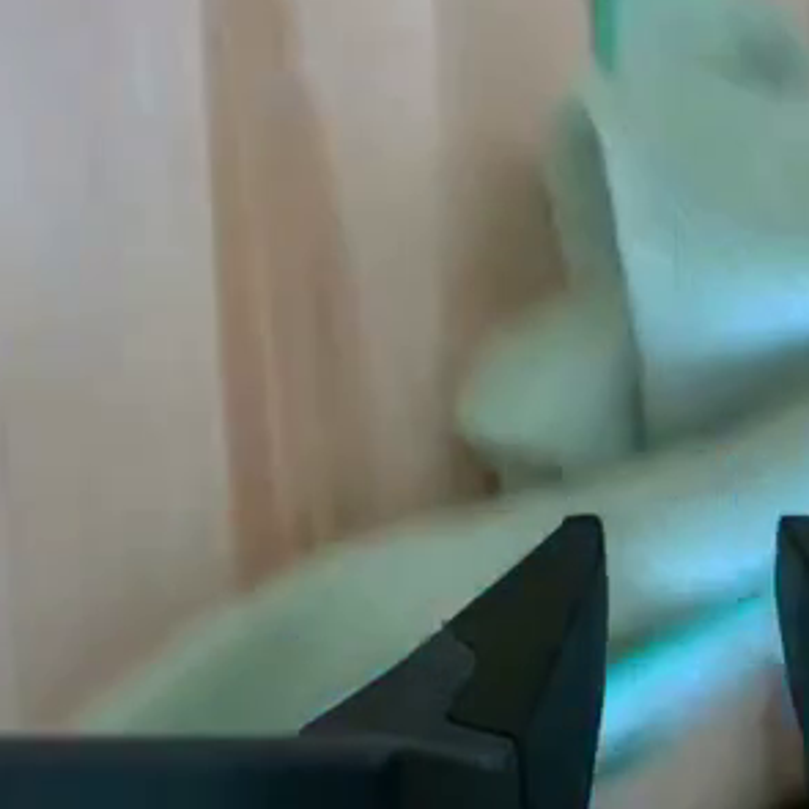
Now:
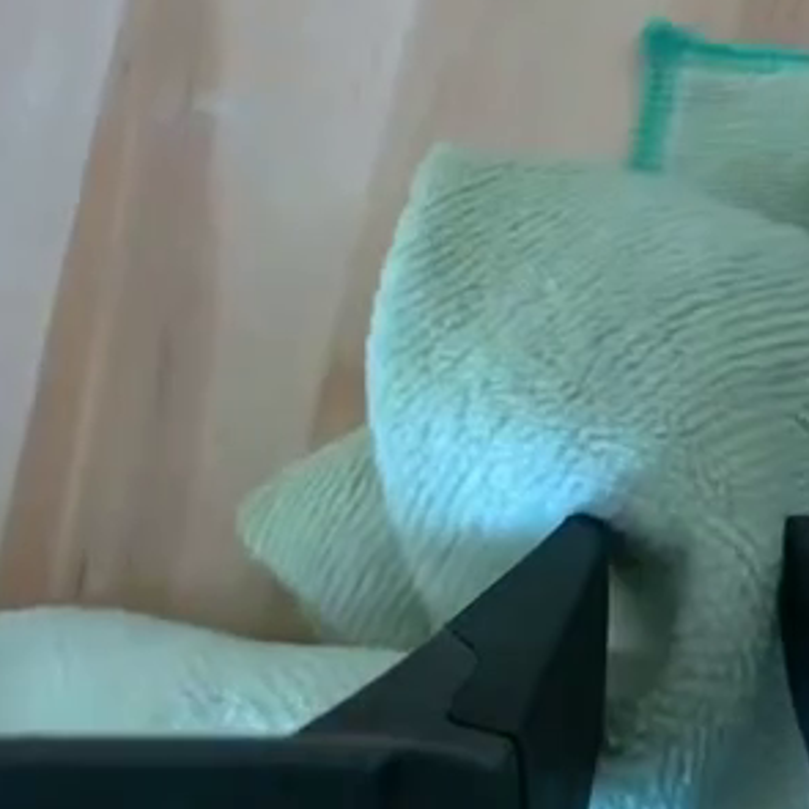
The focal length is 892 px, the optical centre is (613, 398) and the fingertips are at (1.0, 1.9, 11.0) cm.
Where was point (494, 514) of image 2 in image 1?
[778, 319]
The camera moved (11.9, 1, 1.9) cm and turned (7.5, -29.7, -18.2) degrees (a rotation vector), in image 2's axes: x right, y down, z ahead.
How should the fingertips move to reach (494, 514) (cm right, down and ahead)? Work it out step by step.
Same point in image 1: (778, 319)
Lens distortion: small
Without the rotation = (778, 319) rotated by (-7.5, 29.7, 18.2) degrees = (1360, 592)
Disparity in x = 1360 - 494 = 866 px
Pixels from centre = 1360 - 613 = 747 px
Depth = (focal length * move right - pixels from centre * move ahead) / disparity = (892 * 11.9 - 747 * 1.9) / 866 = (10614.8 - 1419.3) / 866 = 9195.5 / 866 = 10.6 cm
Right of the camera = (x - centre x) * depth / focal length = (494 - 613) * 10.6 / 892 = -1.4 cm
Down from the camera = (y - centre y) * depth / focal length = (514 - 398) * 10.6 / 892 = 1.4 cm
Offset = (right, down, depth) - fingertips = (-1.4, 1.4, 10.6) - (1.0, 1.9, 11.0) = (-2.4, -0.5, -0.4) cm
If I closed now, would that point be between the fingertips? maybe
